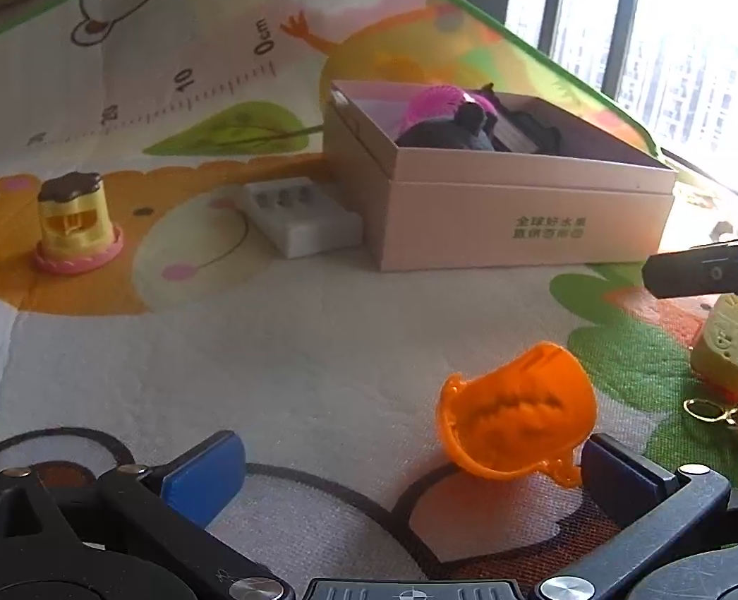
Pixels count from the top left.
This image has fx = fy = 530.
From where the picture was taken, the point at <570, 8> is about 2803 mm away.
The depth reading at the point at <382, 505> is 160 mm.
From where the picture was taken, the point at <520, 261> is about 302 mm away.
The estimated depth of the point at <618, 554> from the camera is 66 mm.
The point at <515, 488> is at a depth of 168 mm.
